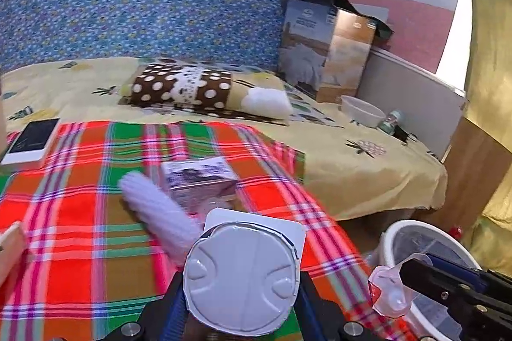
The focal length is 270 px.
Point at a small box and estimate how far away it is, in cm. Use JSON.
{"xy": [192, 181], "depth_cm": 25.3}
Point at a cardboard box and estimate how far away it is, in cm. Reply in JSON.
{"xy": [326, 40], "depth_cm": 99.1}
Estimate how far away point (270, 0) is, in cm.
111.5
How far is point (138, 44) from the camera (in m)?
1.060
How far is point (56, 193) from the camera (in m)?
0.240
